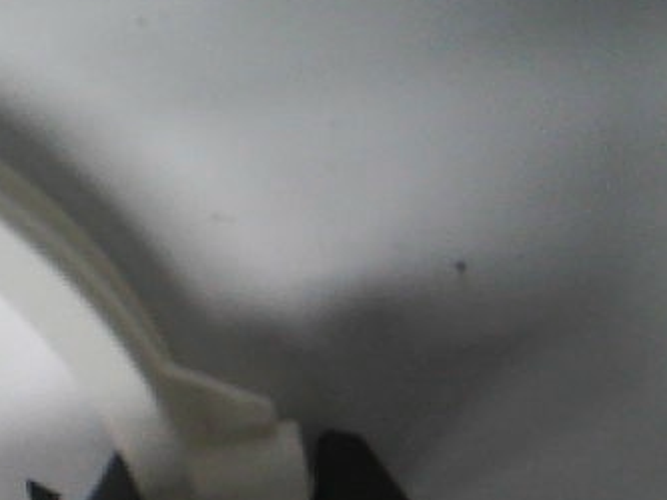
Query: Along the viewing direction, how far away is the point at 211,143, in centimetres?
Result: Close to 11.6 centimetres.
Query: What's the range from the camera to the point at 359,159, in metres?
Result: That's 0.118 metres.
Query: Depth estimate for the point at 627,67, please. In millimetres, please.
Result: Maybe 120 millimetres.
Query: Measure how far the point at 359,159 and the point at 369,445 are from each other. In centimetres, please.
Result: Approximately 3.7 centimetres.
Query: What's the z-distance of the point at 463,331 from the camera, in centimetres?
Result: 12.5 centimetres, roughly.
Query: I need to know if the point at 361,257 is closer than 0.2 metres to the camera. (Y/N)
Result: Y
